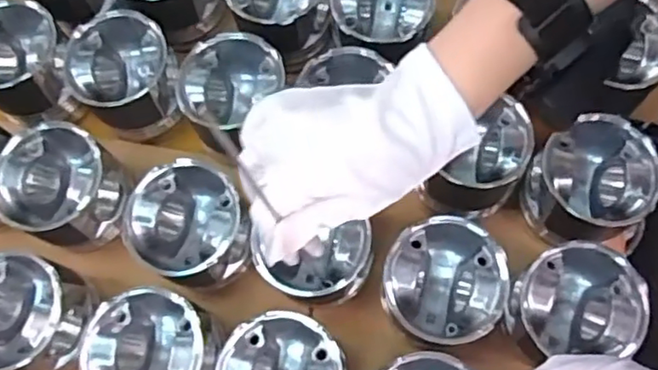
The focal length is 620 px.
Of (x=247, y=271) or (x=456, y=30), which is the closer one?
(x=456, y=30)

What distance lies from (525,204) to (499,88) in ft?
0.724

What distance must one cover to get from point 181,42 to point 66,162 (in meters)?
0.165

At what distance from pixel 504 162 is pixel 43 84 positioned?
1.331ft

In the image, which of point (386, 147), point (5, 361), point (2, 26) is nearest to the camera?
point (386, 147)

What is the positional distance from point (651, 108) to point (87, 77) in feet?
1.719

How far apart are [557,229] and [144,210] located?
0.345m

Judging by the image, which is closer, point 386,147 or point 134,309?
point 386,147

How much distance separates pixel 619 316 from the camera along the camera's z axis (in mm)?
456

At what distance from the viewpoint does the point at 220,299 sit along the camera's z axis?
54.2 cm

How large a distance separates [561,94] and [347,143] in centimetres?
13.3

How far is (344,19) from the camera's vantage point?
21.58 inches

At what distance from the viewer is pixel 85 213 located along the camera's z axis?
511 mm

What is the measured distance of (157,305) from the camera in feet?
1.636

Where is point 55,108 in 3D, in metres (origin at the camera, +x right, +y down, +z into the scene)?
(-0.260, -0.072, 0.600)

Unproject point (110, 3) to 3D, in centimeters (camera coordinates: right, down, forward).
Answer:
(-21.3, -17.6, 61.5)

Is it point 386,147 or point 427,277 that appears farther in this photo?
point 427,277

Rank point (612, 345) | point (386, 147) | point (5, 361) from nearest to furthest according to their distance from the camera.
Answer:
point (386, 147)
point (612, 345)
point (5, 361)

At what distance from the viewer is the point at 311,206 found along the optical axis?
339 mm

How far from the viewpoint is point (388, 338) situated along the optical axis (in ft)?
1.744

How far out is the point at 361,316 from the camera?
0.540 metres

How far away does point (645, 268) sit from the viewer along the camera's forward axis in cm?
54.5

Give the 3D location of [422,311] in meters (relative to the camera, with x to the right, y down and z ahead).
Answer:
(0.077, 0.104, 0.505)
